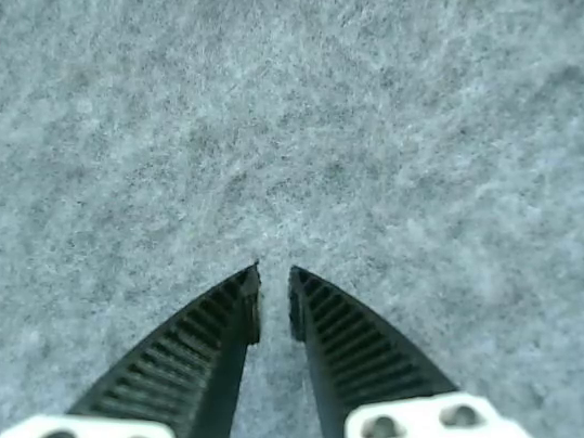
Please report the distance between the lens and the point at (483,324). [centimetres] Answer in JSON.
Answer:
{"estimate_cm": 12.4}
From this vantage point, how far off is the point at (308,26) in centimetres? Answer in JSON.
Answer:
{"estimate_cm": 13.6}
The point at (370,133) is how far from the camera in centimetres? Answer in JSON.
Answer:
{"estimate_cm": 13.1}
